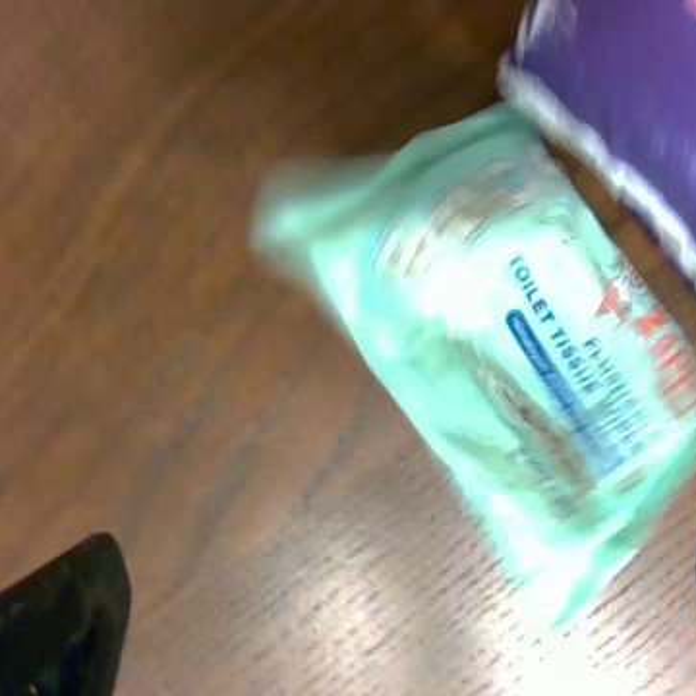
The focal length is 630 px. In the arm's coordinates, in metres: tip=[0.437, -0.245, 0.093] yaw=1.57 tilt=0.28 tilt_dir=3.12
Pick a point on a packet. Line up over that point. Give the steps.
Packet: at (441, 240)
Going straight down, the gripper lands at: (394, 411)
Offset right in the image ≈ 0.011 m
Offset up in the image ≈ 0.051 m
Image right, in the arm's axes = (cos(yaw), sin(yaw)) = (cos(1.57), sin(1.57)) = (0.001, 1.000)
Image up, in the arm's axes = (-sin(yaw), cos(yaw)) = (-1.000, 0.001)
Move = offset right × image right + offset up × image up = 0.011 × (0.001, 1.000) + 0.051 × (-1.000, 0.001) = (-0.051, 0.011) m
Goal = tip + move = (0.437, -0.245) + (-0.051, 0.011) = (0.386, -0.234) m
Distance to move = √((-0.051)² + 0.011²) = 0.052 m
Lined up before the move (within 0.02 m)? 0.052 ≥ 0.02, so no
